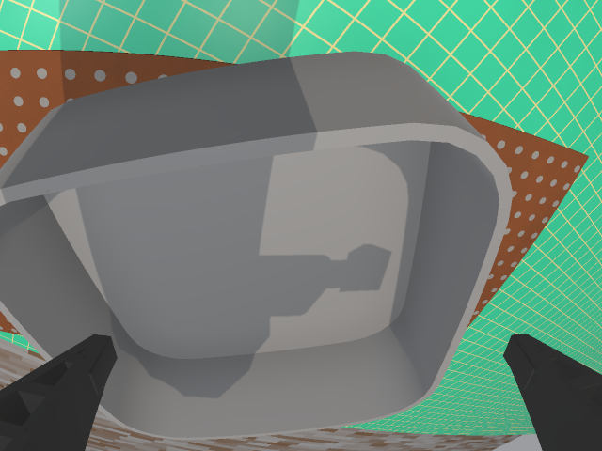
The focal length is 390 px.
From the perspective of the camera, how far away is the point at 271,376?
0.269 meters

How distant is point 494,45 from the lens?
0.153 meters

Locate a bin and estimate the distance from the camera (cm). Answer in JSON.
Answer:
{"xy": [249, 242], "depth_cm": 21.0}

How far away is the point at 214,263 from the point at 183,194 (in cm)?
5.0

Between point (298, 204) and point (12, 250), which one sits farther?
point (298, 204)

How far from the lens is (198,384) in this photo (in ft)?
0.873

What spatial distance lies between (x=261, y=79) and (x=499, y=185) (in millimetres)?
89

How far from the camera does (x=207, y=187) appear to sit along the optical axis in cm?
18.3

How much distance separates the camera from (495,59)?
6.22 inches

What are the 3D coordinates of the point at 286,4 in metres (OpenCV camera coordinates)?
(-0.005, -0.085, 0.136)

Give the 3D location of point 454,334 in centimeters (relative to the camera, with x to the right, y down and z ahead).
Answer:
(7.5, 5.2, 17.7)

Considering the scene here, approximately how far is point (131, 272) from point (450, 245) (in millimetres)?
174

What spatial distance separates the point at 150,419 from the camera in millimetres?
235

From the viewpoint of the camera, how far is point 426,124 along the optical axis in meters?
0.101

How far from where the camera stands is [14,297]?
0.452 ft

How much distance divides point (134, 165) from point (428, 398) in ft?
1.378
